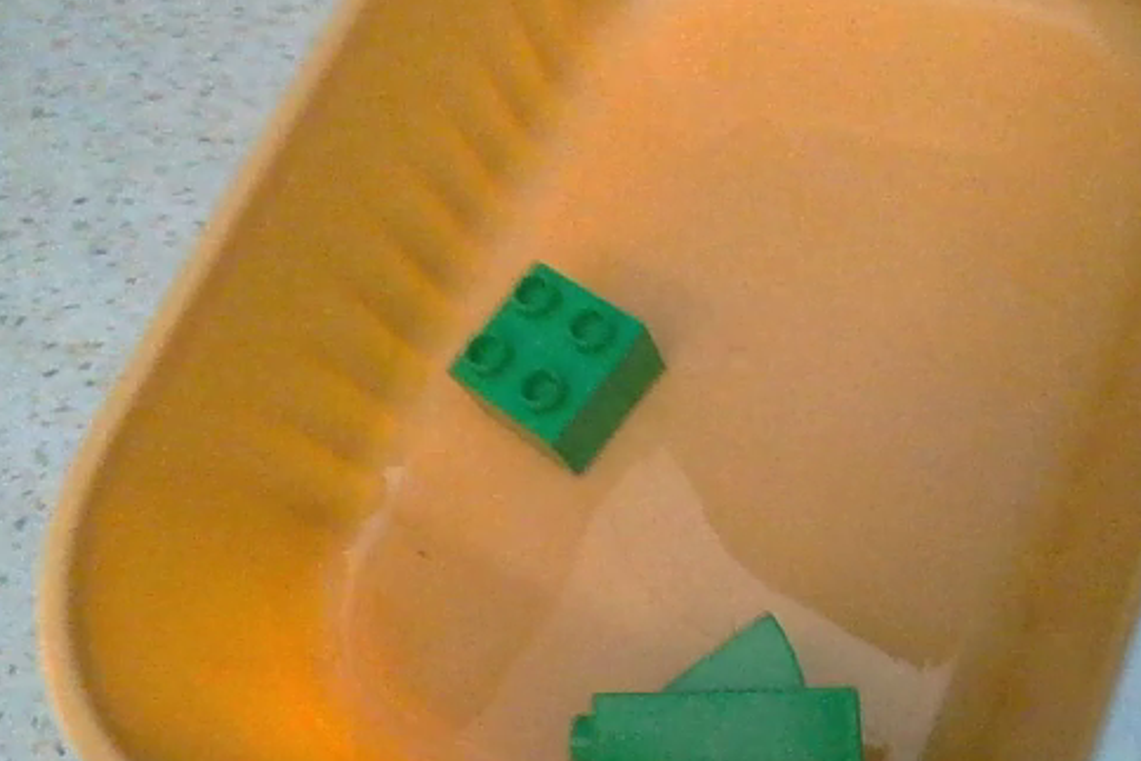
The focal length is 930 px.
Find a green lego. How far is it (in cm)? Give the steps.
Position in the image: (564, 364)
Edges: (497, 312), (628, 414)
Size in pixels = sqrt((628 - 497)^2 + (414 - 312)^2) = 166 px
True size ≈ 3.5 cm
Distance from the camera = focal length * true size / size in pixels = 930 * 3.5 / 166 = 19.6 cm
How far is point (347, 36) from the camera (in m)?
0.173
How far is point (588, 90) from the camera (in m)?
0.228
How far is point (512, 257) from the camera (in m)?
0.222
